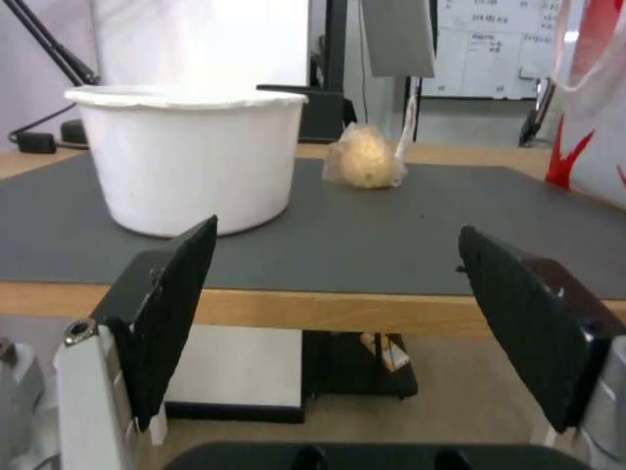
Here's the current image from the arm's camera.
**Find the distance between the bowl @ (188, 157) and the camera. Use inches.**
Approximately 10.4 in.

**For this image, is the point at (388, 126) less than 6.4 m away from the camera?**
Yep.

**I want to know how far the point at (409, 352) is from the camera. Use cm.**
Approximately 145.3 cm.

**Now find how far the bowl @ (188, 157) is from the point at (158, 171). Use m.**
Approximately 0.028 m.

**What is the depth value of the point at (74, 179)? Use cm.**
Approximately 43.4 cm.

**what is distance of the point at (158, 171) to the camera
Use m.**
Approximately 0.266 m.

